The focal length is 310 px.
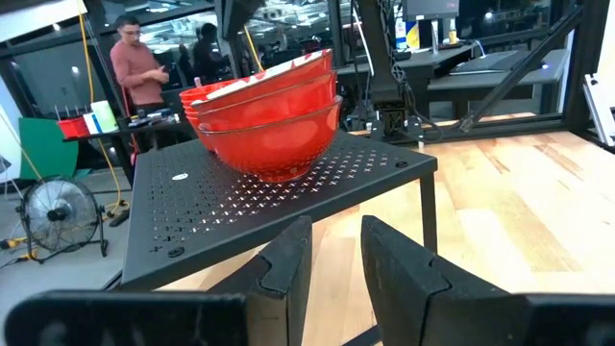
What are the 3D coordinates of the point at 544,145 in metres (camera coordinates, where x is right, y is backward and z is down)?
(0.473, -0.622, -0.060)

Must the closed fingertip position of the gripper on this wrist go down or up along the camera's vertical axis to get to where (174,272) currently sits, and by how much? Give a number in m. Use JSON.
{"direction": "down", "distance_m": 0.036}

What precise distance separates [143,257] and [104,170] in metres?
2.471

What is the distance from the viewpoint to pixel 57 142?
195.2 cm

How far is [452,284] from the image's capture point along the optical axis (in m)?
0.061

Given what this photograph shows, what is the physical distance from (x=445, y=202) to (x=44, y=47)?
3049 mm

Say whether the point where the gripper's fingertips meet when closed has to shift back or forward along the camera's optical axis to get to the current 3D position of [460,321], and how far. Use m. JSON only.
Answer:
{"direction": "back", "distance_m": 0.061}

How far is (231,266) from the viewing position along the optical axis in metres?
0.425

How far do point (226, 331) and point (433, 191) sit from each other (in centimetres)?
25.8

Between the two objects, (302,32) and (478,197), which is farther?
(302,32)

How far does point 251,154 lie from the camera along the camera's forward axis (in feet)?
0.746

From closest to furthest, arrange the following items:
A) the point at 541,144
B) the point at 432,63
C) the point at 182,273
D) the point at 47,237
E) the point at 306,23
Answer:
the point at 182,273 < the point at 541,144 < the point at 432,63 < the point at 47,237 < the point at 306,23

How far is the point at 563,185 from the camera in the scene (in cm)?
47.3

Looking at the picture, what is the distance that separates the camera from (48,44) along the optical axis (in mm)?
2311

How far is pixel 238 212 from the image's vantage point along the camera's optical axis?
22.2 cm

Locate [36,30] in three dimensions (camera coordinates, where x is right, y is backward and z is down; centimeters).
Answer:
(-196.0, -221.1, -104.1)

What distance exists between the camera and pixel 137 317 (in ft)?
0.114

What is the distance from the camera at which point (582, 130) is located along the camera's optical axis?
59.1cm

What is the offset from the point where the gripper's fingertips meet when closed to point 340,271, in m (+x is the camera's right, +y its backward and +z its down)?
(0.027, -0.269, 0.098)

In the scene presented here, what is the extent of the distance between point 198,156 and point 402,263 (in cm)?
35.3

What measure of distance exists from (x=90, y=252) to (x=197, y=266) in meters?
2.020

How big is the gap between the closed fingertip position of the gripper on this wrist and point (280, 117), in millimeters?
122

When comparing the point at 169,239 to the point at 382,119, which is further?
the point at 382,119

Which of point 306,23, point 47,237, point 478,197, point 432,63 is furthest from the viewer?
point 306,23

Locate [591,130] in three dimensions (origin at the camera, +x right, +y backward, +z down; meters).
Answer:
(0.536, -0.586, -0.086)

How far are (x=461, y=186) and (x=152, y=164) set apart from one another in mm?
471
